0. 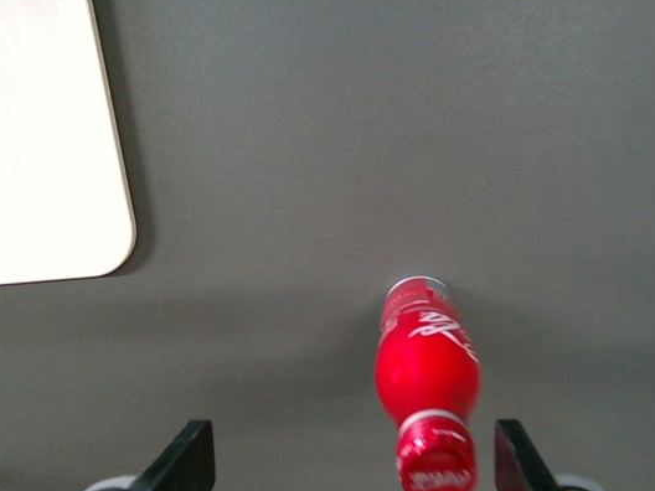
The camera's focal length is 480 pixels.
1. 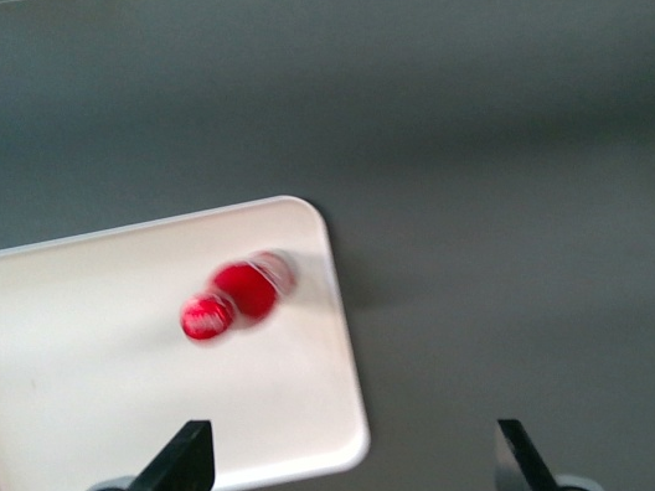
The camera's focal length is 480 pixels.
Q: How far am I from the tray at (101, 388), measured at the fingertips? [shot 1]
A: approx. 39.3 cm
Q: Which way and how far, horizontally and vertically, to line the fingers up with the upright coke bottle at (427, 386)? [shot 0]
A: 2.8 cm right, then 0.3 cm up
